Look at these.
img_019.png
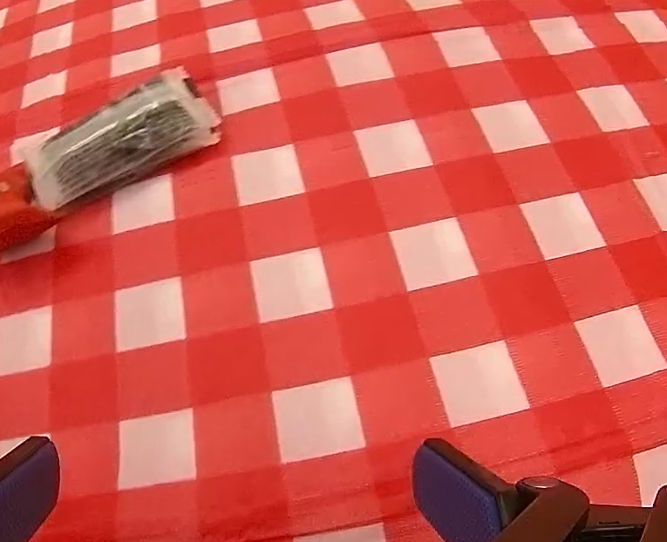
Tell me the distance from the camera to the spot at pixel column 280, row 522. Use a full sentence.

From the viewpoint of this photo, the spot at pixel column 280, row 522 is 18.9 cm away.

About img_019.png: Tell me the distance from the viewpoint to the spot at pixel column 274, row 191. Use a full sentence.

The depth at the spot at pixel column 274, row 191 is 26.7 cm.

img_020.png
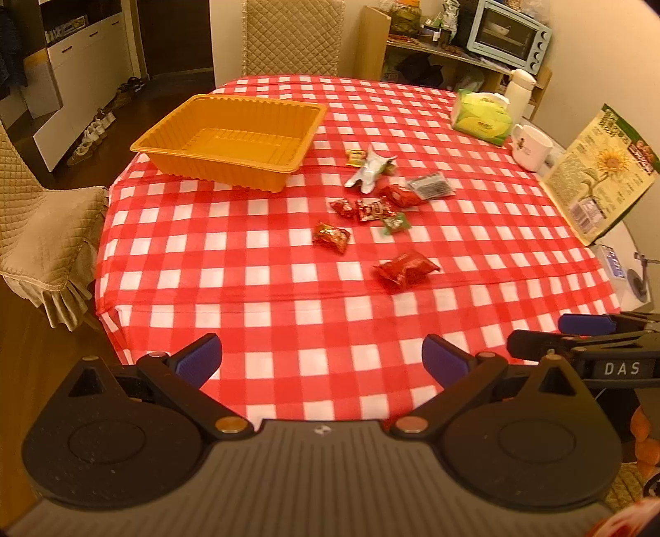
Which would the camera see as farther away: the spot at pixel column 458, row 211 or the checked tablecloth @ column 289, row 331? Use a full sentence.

Measured from the camera, the farther of the spot at pixel column 458, row 211 and the checked tablecloth @ column 289, row 331 is the spot at pixel column 458, row 211.

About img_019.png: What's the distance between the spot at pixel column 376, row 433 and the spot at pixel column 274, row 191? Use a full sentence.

The segment joining the spot at pixel column 376, row 433 and the spot at pixel column 274, row 191 has a length of 11.2 cm.

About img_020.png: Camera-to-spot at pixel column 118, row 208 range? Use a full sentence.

The camera's distance to the spot at pixel column 118, row 208 comes out to 40.1 cm.

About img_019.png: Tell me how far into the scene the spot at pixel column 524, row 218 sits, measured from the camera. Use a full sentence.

Relative to the camera, the spot at pixel column 524, row 218 sits at a depth of 25.0 cm.

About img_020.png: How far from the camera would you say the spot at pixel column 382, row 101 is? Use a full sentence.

From the lens, the spot at pixel column 382, row 101 is about 66.9 cm away.

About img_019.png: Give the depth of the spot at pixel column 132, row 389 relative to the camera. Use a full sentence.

The spot at pixel column 132, row 389 has a depth from the camera of 22.2 cm.

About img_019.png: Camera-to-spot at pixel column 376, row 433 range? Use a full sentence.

The camera's distance to the spot at pixel column 376, row 433 comes out to 20.5 cm.

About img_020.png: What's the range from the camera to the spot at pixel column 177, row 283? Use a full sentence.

The image puts the spot at pixel column 177, row 283 at a depth of 33.6 cm.

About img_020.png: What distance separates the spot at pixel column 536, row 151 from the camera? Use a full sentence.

The depth at the spot at pixel column 536, row 151 is 52.0 cm.

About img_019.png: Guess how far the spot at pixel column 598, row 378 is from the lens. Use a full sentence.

The range from the camera to the spot at pixel column 598, row 378 is 20.8 cm.

